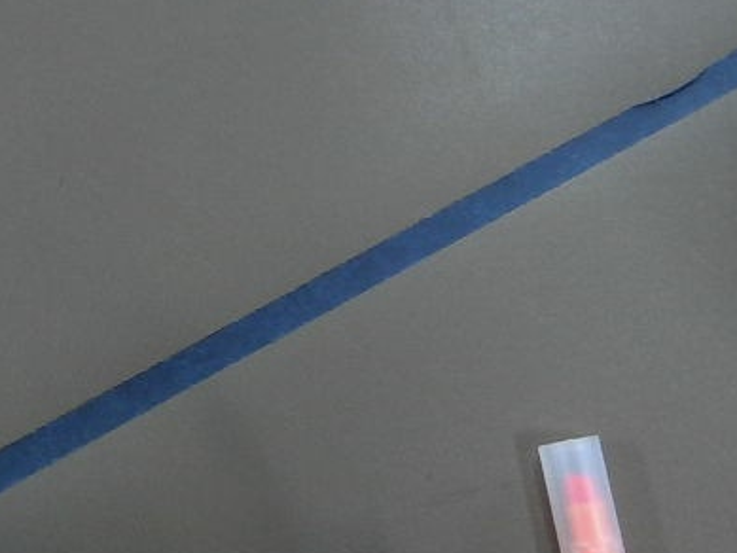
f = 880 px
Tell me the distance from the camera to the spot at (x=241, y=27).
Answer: about 26.4 cm
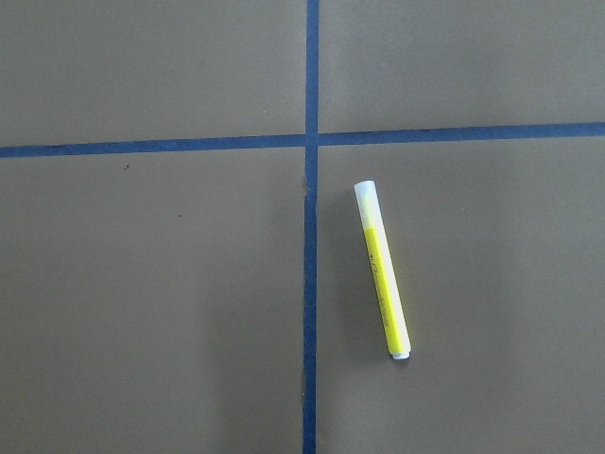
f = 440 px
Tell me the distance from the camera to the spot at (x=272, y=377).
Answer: about 33.8 cm
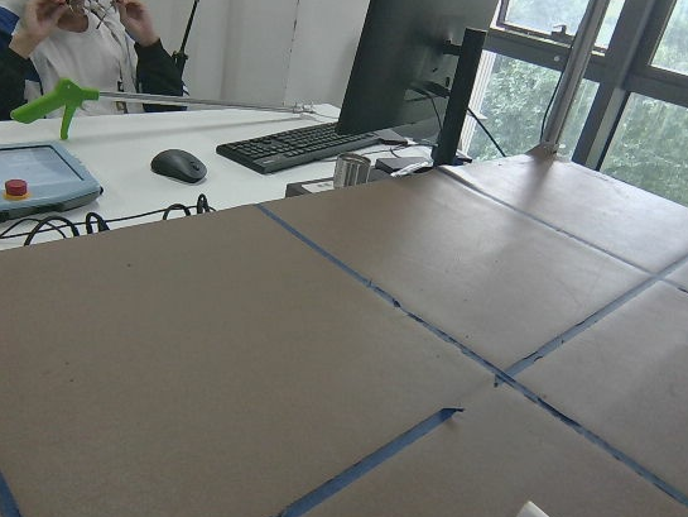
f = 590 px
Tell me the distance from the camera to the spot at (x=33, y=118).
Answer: about 106.0 cm
